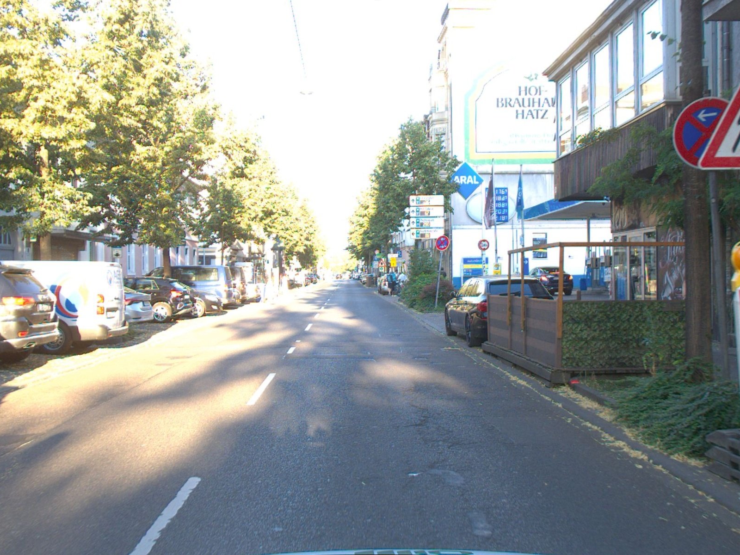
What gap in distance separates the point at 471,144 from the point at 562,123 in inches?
1193

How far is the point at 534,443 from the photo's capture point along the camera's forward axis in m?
6.90

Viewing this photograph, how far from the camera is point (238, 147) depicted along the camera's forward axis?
27.8m

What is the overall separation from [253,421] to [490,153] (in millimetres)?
46734

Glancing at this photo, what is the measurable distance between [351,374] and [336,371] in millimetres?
412

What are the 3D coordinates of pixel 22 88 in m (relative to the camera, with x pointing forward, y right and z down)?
(19.15, -8.90, -4.62)

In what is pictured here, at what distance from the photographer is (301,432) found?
7388mm

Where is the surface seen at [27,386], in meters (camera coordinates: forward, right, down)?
(11.34, -5.18, 1.58)

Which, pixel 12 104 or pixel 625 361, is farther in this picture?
pixel 12 104

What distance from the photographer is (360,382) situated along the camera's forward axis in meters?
10.9

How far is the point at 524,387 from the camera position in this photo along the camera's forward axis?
33.9 feet

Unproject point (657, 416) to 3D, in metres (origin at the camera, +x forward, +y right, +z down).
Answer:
(7.14, 2.75, 1.27)

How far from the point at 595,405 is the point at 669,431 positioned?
6.41 feet

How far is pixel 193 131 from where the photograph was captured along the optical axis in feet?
92.4

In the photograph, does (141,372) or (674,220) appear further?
(674,220)

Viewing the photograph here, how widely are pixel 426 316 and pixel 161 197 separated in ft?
36.6

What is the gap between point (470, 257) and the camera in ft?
171

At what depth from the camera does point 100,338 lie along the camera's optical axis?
51.4 ft

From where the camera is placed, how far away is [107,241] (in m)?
33.8

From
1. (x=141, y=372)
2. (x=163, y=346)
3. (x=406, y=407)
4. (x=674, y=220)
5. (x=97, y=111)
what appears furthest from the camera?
(x=163, y=346)

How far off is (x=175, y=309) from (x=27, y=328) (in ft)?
43.0

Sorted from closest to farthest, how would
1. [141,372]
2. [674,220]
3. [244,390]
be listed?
[244,390] < [141,372] < [674,220]

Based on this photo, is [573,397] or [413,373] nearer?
[573,397]
